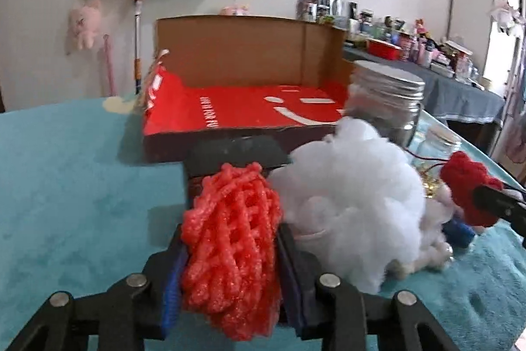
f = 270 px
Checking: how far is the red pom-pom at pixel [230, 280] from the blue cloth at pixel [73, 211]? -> 18.4 centimeters.
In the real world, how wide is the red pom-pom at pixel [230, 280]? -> 3.3 centimeters.
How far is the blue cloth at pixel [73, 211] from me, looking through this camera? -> 20.4 centimeters.
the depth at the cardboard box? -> 49.2 centimeters.
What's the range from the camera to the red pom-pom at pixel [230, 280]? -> 8.5 centimeters.
